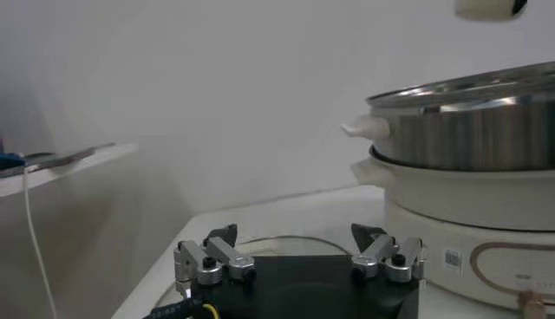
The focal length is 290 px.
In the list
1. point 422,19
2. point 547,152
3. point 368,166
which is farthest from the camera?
point 422,19

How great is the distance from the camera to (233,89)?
67.9 centimetres

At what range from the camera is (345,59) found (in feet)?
2.117

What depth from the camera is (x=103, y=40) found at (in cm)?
67.4

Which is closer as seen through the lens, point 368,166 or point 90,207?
point 368,166

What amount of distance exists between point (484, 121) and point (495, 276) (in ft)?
0.475

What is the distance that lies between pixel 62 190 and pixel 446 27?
1.026 m

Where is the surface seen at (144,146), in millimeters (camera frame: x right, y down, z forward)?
(-339, -46, 724)

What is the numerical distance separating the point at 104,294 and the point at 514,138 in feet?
3.307

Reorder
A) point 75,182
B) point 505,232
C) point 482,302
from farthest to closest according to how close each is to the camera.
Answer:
point 75,182, point 482,302, point 505,232

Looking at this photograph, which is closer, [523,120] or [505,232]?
[523,120]

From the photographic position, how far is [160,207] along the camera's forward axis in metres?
0.759

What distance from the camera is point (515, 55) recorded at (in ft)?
2.026

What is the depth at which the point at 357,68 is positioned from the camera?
0.648 metres

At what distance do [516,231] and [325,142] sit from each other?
1.536 feet

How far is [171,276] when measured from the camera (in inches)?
18.43

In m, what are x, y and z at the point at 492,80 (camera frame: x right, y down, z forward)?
(0.331, -0.130, 0.438)

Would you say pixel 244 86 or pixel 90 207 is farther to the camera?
pixel 90 207

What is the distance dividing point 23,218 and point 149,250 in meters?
0.368

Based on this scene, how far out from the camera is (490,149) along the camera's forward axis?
241 mm

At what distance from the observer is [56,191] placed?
767mm

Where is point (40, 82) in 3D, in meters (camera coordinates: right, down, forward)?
(-0.592, -0.203, 0.707)

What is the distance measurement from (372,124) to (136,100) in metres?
0.598
